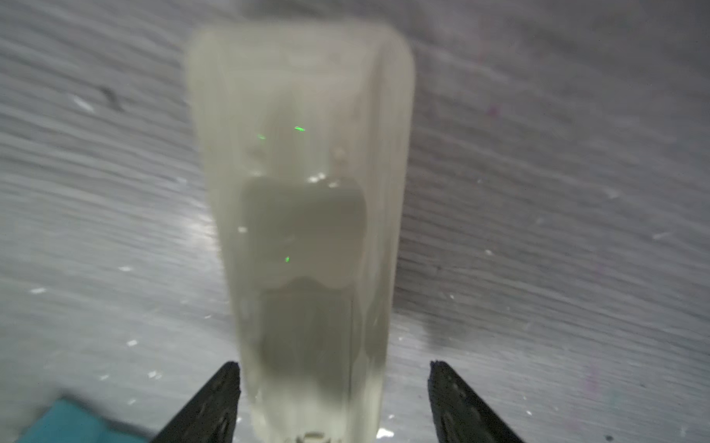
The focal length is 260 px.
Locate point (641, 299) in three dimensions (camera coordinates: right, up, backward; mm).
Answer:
(104, -27, -103)

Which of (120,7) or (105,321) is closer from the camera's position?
(120,7)

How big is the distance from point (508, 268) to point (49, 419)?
7.68 inches

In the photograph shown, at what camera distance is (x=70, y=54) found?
0.202 feet

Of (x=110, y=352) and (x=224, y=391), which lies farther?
(x=110, y=352)

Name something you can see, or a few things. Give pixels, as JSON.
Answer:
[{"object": "remote control", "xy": [303, 232]}]

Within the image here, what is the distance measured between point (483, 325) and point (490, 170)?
5.7cm

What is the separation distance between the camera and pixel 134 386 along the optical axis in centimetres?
10.6

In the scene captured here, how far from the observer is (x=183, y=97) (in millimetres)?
67

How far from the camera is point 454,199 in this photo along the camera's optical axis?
8.3cm

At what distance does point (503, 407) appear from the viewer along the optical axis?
122mm

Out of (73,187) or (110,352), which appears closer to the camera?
(73,187)

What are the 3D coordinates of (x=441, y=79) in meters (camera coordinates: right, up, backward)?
(0.022, 0.035, -0.071)

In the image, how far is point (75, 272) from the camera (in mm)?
84

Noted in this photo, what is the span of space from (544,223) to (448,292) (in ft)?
0.120

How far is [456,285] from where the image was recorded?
9.6 centimetres

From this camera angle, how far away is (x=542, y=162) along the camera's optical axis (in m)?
0.081
